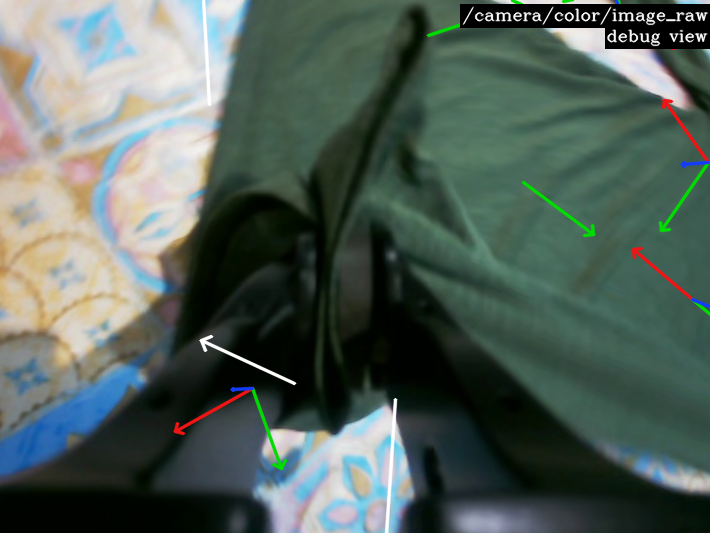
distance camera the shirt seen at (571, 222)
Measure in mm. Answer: ~287 mm
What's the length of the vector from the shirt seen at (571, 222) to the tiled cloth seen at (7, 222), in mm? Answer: ~316 mm
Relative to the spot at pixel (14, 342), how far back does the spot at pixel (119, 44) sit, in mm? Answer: ~36 mm
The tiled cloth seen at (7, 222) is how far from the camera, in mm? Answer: ~158 mm
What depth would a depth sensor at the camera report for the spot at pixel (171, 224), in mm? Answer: ~184 mm
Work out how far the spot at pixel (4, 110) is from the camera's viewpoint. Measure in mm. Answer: ~164 mm
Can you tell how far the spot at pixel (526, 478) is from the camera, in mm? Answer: ~51 mm
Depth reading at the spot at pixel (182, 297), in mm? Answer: ~178 mm
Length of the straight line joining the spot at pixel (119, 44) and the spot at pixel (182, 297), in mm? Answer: ~123 mm
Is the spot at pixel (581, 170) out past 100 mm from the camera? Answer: Yep
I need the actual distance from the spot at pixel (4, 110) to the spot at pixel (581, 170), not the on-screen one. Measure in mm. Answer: ~343 mm
